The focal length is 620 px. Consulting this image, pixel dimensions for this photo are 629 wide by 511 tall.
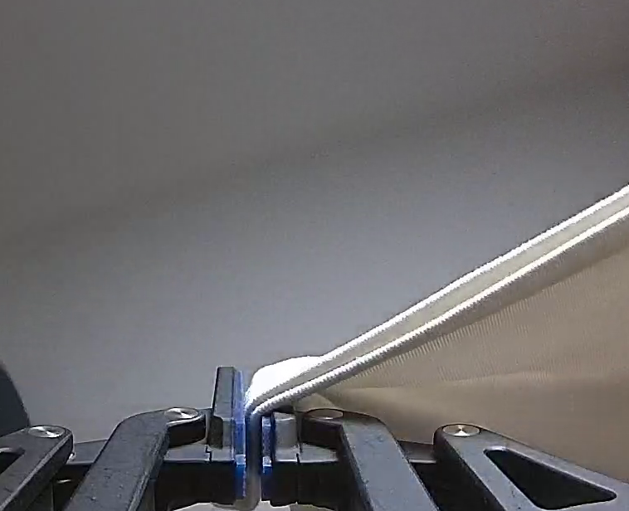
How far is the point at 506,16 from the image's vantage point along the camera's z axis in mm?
1506

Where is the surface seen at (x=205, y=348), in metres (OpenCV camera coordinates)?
(-0.294, 0.255, 1.671)

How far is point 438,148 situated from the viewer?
6.518 feet

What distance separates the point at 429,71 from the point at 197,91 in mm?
677

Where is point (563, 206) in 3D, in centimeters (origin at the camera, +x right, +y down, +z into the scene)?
(83.6, -15.8, 196.4)

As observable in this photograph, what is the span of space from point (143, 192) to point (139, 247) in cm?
22.4

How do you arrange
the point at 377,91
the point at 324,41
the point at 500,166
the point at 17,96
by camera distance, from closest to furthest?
the point at 17,96 → the point at 324,41 → the point at 377,91 → the point at 500,166

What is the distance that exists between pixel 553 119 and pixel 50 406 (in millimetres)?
1871

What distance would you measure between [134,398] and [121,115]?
770 millimetres

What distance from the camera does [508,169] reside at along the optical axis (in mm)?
1988

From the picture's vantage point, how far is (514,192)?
1.962 meters

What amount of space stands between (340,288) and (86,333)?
725 millimetres

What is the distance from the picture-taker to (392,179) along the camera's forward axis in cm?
192.8

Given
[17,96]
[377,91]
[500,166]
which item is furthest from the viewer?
[500,166]

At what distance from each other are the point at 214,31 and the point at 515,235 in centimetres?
119.7

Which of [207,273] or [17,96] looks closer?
[17,96]

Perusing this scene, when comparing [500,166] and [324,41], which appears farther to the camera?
[500,166]

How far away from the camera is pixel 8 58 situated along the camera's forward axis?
3.052 feet

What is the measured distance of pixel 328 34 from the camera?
129.4cm

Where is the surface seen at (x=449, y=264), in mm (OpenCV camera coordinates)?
(407, 27, 1854)

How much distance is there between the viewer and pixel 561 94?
6.936 ft

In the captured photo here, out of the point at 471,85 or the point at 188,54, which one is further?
the point at 471,85

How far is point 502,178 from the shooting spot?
1.973 metres
